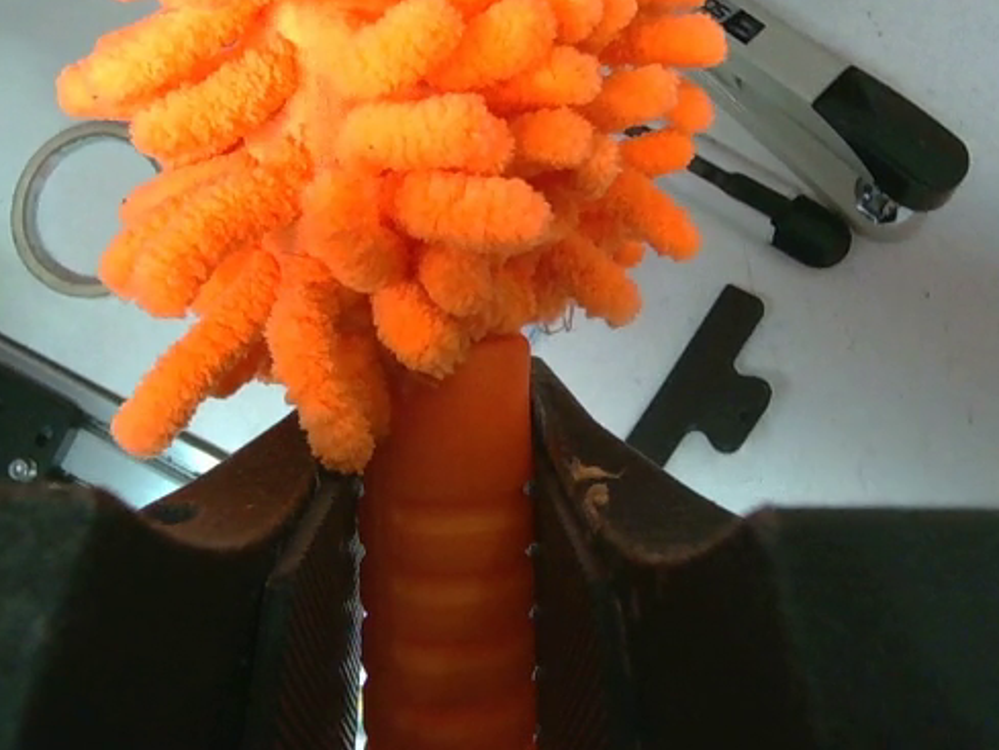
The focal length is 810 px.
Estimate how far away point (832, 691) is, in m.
0.03
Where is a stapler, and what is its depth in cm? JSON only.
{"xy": [859, 139], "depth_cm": 33.2}
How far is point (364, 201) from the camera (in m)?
0.09
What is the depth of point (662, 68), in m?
0.11
